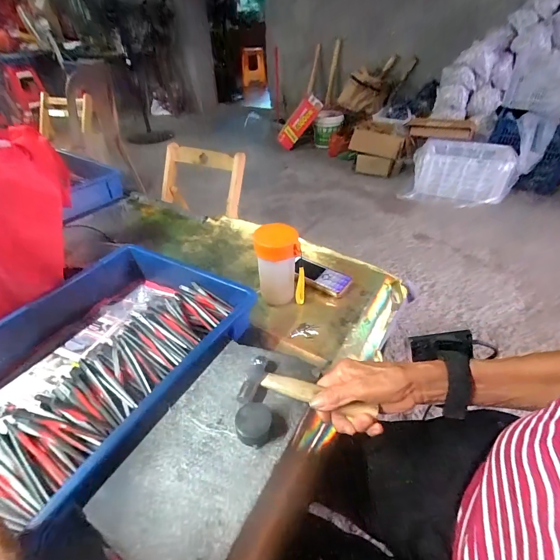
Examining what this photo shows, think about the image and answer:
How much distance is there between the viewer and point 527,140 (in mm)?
1952

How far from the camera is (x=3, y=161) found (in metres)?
0.472

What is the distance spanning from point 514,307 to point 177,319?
136.8 cm

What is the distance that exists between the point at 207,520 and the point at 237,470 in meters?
0.046

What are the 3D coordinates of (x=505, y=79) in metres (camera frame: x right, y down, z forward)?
(1.413, -1.259, 2.039)

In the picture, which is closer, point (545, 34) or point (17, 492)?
point (17, 492)

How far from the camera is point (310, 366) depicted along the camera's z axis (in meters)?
0.410

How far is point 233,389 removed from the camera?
1.262 ft

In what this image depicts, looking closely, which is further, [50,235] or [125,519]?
[50,235]

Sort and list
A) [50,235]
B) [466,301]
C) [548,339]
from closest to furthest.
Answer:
[50,235], [548,339], [466,301]

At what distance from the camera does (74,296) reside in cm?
52.5

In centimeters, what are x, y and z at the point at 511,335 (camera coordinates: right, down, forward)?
(86.1, 20.7, 121.2)

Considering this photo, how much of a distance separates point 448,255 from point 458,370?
1.471m

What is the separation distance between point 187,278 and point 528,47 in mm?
2569

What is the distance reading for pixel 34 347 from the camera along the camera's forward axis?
1.593 ft

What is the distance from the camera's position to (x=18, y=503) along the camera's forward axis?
0.987ft

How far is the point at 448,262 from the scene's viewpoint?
157.2 centimetres

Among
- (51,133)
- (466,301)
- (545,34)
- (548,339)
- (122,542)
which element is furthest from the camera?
(51,133)

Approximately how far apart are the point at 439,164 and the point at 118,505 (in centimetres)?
231.6

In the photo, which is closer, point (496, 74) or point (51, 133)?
point (496, 74)

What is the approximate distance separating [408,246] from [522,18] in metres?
1.632

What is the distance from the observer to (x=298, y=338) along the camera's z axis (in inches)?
20.56

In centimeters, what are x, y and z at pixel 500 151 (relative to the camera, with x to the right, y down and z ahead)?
(132.8, -77.0, 195.8)
